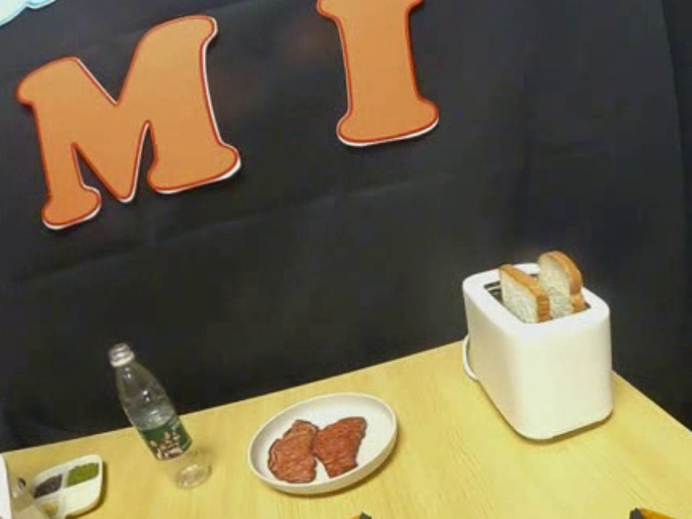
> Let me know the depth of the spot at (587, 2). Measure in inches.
about 29.1in
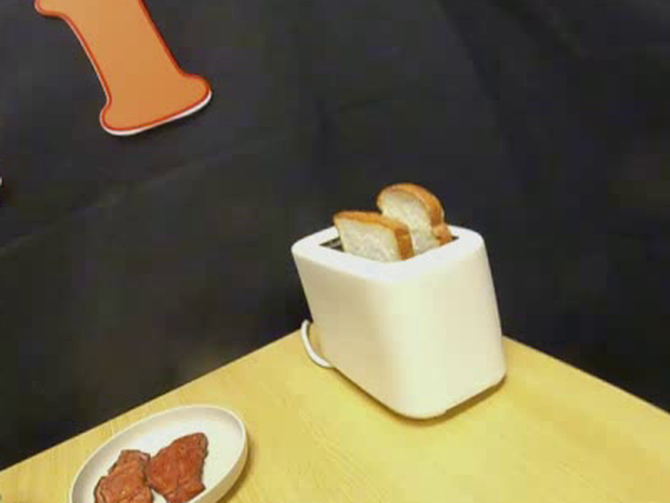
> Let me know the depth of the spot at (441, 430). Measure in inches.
about 17.6in
